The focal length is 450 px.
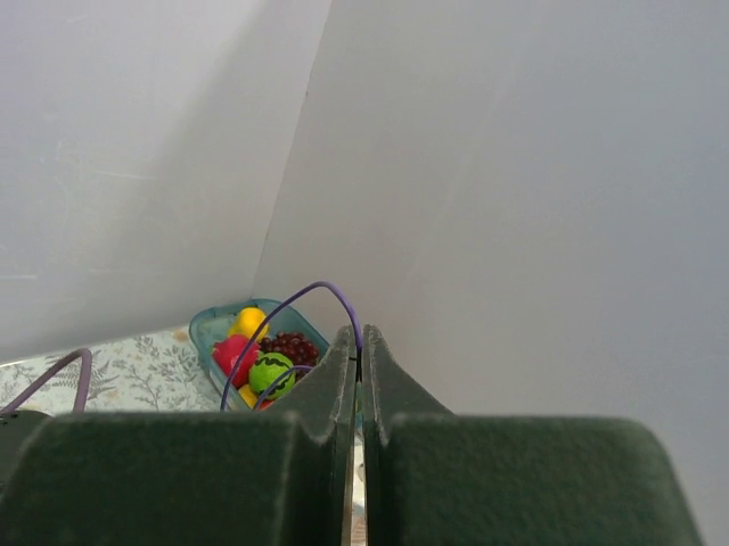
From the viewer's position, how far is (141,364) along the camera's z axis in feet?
2.75

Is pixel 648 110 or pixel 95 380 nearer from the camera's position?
pixel 648 110

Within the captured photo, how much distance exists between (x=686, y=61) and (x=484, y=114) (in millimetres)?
241

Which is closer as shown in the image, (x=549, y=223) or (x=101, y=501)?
(x=101, y=501)

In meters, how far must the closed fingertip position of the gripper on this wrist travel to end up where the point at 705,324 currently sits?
0.53

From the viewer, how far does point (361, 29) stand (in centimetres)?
76.8

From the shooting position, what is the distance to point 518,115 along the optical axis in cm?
61.4

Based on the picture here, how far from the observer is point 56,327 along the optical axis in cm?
81.3

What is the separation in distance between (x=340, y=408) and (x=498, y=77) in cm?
65.2

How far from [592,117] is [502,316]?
0.30 m

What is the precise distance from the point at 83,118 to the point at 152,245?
26.2 centimetres

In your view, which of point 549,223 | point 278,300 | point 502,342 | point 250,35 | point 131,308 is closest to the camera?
point 549,223

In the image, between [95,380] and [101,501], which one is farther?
[95,380]

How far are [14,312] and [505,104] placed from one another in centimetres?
85.2

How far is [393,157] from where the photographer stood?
0.77m

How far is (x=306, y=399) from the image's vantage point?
3.35 inches

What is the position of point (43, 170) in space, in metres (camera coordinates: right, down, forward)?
(-0.474, -0.159, 0.652)

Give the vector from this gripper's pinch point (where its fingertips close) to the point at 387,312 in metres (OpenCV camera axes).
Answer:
(0.044, 0.044, 0.680)

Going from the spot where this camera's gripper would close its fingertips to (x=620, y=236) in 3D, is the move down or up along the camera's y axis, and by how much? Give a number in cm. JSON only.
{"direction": "up", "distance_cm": 7.1}

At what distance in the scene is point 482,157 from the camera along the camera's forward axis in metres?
0.66

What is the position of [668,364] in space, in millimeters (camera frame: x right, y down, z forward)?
(369, 106, 539)

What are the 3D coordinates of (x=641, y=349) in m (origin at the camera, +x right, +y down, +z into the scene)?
(0.347, 0.090, 0.555)

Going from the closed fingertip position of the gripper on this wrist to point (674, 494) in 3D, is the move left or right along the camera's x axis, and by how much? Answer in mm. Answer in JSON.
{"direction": "right", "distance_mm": 23}

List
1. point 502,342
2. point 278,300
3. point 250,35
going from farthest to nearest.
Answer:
point 278,300
point 250,35
point 502,342

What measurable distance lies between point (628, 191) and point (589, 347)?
0.21 m

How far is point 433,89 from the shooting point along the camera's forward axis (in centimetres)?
69.4

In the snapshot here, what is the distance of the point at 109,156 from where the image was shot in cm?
70.3
